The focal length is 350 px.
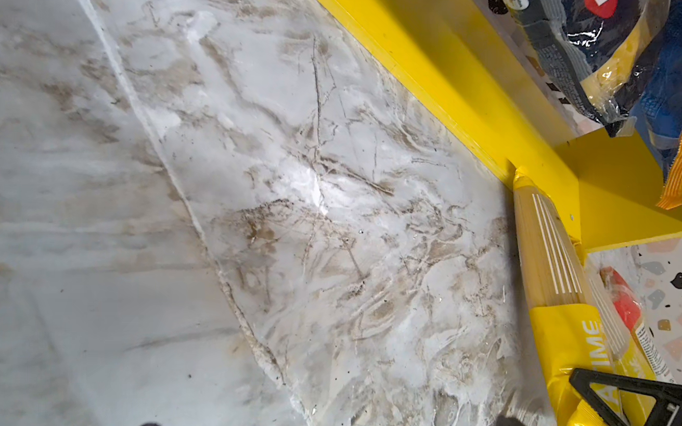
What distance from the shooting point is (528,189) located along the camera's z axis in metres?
0.424

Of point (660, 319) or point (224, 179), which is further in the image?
point (660, 319)

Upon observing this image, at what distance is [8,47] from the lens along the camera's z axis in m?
0.172

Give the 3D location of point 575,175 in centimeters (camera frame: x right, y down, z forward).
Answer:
(36.8, -5.1, 56.7)

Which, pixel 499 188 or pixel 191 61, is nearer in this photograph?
pixel 191 61

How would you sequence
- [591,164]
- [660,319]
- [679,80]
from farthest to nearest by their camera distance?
1. [660,319]
2. [591,164]
3. [679,80]

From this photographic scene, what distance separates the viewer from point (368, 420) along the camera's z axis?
238mm

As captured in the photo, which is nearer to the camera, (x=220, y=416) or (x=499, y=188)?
(x=220, y=416)

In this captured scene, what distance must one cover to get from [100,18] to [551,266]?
428 millimetres

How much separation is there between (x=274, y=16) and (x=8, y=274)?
23.2 cm

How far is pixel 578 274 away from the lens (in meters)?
0.380

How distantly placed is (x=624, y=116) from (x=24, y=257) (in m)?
0.365

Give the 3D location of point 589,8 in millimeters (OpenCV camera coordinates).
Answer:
(145, -111, 221)

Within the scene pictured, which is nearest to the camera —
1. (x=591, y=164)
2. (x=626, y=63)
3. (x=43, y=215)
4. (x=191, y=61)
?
(x=43, y=215)

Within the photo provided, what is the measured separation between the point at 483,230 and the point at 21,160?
384 millimetres

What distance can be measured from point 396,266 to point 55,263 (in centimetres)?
22.5

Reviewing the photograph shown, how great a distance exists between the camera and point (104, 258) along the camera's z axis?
6.73 inches

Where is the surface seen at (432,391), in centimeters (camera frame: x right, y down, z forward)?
(7.5, 14.0, 28.2)

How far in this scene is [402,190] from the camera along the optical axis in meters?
0.324

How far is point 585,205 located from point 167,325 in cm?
58.9

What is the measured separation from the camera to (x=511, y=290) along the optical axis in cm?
39.5

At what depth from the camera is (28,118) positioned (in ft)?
0.554

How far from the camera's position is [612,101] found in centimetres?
25.3
